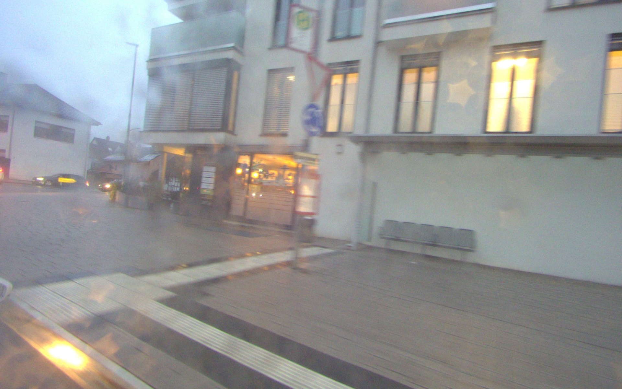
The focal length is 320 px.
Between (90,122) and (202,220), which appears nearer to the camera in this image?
(202,220)

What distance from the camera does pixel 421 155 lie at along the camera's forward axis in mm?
9510

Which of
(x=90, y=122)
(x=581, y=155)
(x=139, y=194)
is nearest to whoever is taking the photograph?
(x=581, y=155)

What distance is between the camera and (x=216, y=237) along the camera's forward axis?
27.3ft

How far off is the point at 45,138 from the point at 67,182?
12146 millimetres

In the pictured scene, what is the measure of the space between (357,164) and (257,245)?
445cm

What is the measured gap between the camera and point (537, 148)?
7002 millimetres

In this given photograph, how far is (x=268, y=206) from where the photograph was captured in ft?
39.5

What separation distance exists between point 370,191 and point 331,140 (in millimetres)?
2165

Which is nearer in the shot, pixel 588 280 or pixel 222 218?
pixel 588 280

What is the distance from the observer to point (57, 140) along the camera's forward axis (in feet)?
118

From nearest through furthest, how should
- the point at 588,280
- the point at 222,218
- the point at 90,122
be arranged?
the point at 588,280 → the point at 222,218 → the point at 90,122

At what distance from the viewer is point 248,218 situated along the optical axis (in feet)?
40.6

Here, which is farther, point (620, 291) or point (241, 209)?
point (241, 209)

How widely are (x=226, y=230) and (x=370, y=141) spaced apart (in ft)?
17.1

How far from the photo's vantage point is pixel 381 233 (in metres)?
9.94

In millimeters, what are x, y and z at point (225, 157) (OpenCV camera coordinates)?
(-3513, -1787, 12876)

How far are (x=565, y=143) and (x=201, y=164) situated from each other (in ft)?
39.5

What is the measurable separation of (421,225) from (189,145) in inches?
377

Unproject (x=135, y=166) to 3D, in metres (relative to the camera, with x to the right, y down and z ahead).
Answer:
(-9.30, -1.87, 16.78)

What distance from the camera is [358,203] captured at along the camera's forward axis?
1034 centimetres

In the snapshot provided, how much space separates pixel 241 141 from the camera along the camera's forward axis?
41.2 ft

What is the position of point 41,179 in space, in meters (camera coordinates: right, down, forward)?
(-24.23, -2.04, 28.65)
